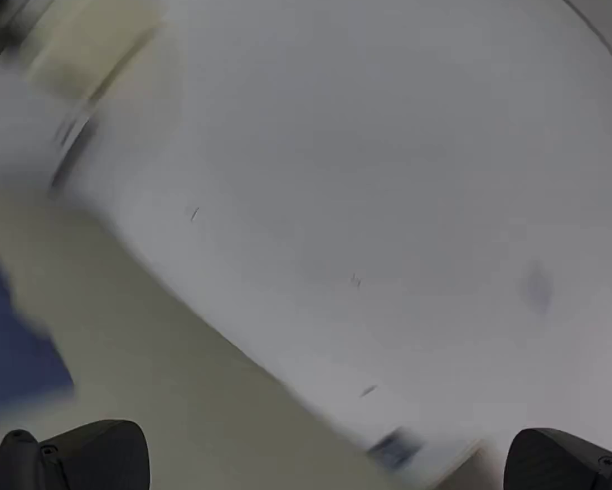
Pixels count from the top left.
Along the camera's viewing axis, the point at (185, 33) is 112 cm out.
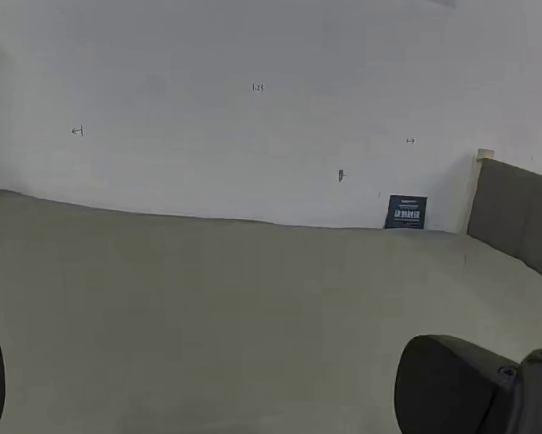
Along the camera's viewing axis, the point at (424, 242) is 118 cm out.
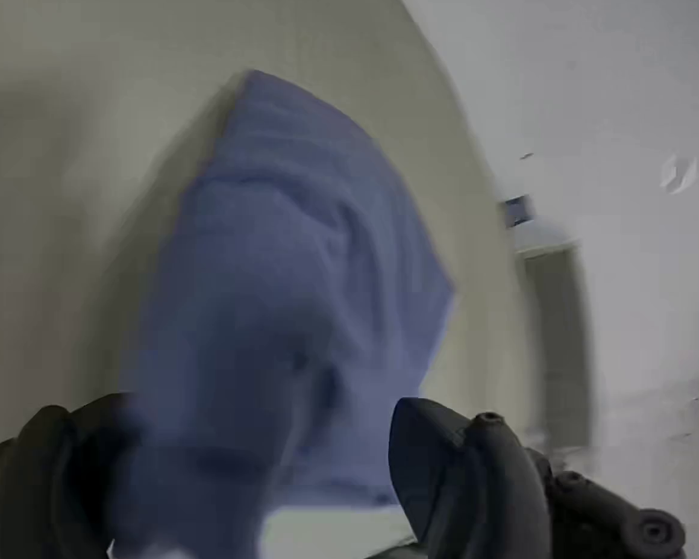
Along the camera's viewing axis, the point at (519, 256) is 170 cm out.
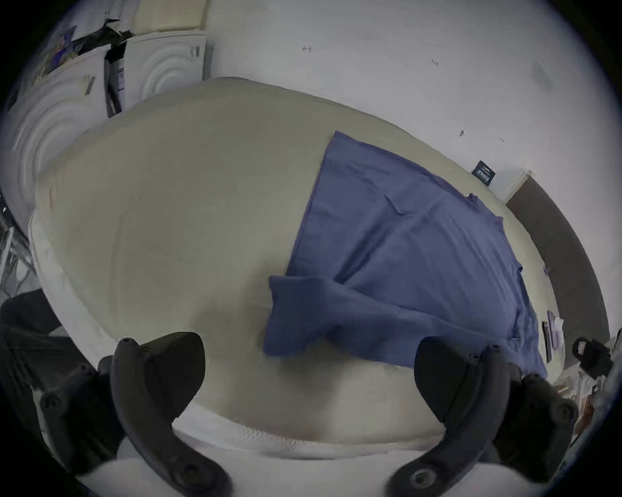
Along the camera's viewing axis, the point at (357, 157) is 34 cm out.
